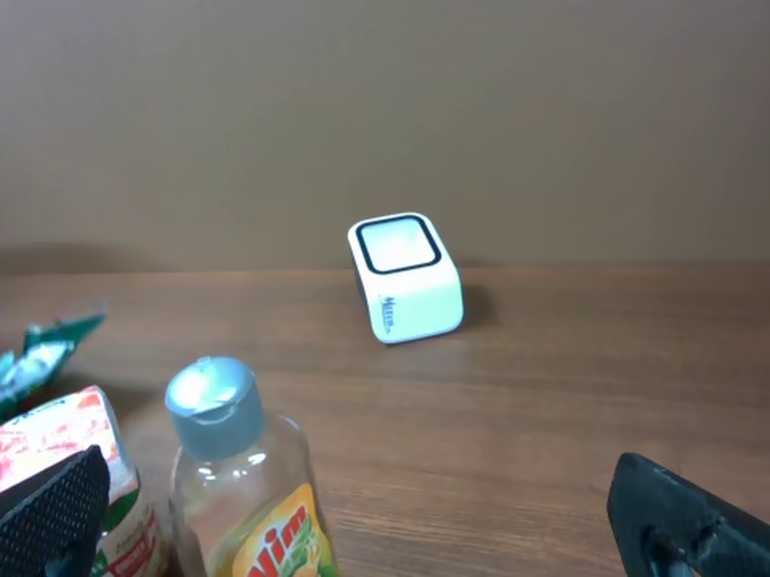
Planning a pinch grasp on the scanner: how wide is it?
a. 9.3 cm
b. 6.3 cm
c. 2.9 cm
d. 4.3 cm
-> a
Work out which of the scanner and the bottle is closer to the camera.
a. the scanner
b. the bottle
-> b
How far is it from the bottle at x=244, y=472 over to the scanner at x=406, y=276?
a. 9.4 cm
b. 17.5 cm
c. 5.0 cm
d. 32.5 cm
-> d
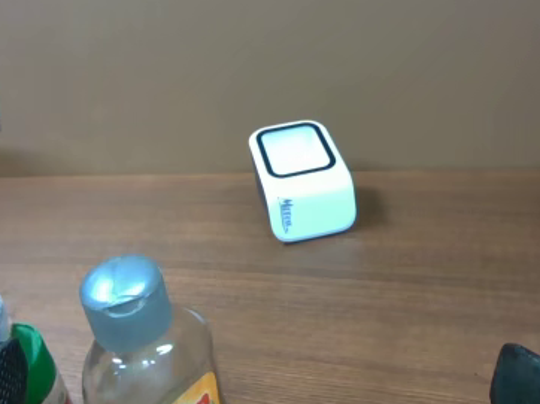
Work out which of the bottle and the scanner is closer to the camera.
a. the bottle
b. the scanner
-> a
How far is it from the bottle at x=152, y=368 over to the scanner at x=303, y=179?
a. 49.8 cm
b. 32.5 cm
-> b
